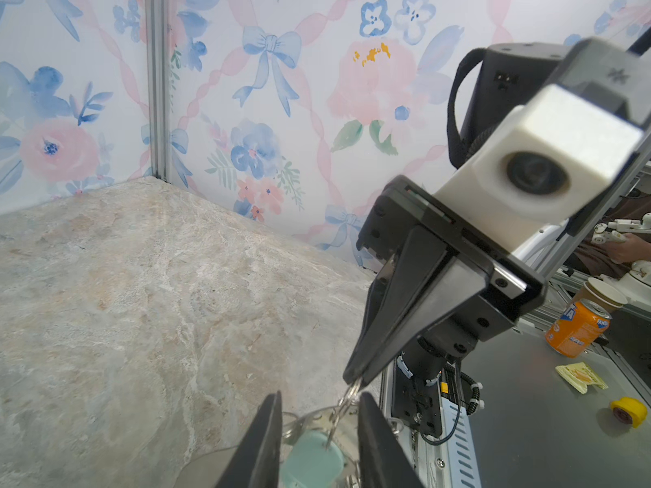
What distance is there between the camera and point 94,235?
49.8 cm

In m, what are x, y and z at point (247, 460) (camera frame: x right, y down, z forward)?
(-0.019, 0.048, 0.064)

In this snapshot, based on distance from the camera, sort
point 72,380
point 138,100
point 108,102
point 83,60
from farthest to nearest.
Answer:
point 138,100 → point 108,102 → point 83,60 → point 72,380

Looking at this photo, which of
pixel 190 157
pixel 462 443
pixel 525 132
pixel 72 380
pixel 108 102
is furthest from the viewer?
pixel 190 157

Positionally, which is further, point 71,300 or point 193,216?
point 193,216

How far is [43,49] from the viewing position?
474 mm

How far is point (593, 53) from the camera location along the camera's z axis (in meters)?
0.088

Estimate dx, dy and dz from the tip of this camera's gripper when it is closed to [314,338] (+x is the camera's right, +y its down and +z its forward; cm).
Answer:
(-1.7, 9.6, 35.8)

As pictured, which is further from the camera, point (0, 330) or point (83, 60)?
point (83, 60)

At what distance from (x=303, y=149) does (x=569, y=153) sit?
24.61 inches

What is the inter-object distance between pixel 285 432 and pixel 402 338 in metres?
0.078

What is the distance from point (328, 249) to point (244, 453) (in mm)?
687

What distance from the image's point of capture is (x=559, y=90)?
0.283 ft

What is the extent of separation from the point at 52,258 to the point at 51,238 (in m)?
0.056

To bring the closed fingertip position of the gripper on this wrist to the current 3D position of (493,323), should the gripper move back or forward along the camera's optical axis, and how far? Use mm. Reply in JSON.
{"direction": "forward", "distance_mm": 67}

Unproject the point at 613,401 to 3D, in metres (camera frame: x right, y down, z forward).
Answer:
(0.537, 0.276, 0.516)

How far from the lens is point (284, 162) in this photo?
0.694m

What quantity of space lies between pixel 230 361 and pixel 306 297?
0.188 metres

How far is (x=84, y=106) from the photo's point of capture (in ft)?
1.850

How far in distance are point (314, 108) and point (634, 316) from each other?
4.052 ft

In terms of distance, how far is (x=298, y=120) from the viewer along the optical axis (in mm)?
646

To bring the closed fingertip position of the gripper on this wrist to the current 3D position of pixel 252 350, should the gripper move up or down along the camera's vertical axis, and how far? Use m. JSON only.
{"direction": "down", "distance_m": 0.096}

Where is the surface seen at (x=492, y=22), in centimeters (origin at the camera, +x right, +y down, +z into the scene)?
(29.7, -36.9, 50.0)

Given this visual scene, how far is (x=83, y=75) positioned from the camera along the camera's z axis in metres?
0.544

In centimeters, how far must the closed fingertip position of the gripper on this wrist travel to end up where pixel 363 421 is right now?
1.8

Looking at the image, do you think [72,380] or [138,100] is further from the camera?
[138,100]

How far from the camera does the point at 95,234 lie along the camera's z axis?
50.1 centimetres
